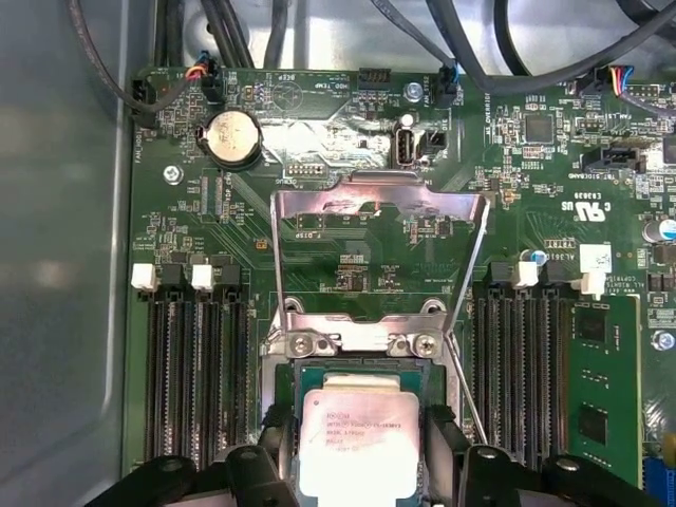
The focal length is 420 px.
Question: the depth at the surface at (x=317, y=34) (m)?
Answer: 0.18 m from the camera.

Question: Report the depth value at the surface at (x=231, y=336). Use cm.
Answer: Maybe 16 cm.

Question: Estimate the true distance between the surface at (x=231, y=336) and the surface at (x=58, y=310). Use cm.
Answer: Roughly 6 cm.

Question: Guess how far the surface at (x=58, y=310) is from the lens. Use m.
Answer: 0.12 m or so.

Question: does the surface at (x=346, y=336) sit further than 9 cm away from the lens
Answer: yep

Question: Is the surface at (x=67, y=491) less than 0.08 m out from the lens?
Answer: nope

